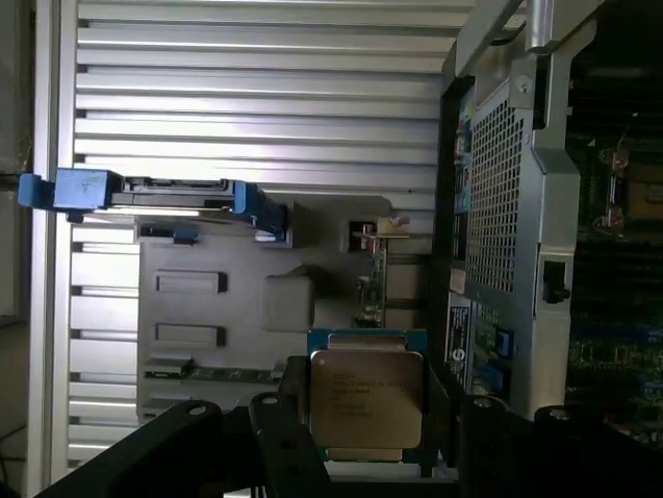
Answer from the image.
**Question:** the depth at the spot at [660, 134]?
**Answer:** 33.4 centimeters

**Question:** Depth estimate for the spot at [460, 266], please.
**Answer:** 31.1 centimeters

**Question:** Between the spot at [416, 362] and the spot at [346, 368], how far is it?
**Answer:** 2.4 centimeters

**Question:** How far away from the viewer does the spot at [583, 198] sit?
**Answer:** 33.7 centimeters

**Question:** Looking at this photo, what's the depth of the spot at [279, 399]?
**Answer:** 11.0 centimeters

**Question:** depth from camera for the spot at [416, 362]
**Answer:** 14.0 centimeters

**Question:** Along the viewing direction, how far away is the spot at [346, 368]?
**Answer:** 14.0 centimeters

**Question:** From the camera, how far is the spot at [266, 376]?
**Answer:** 34.6 centimeters

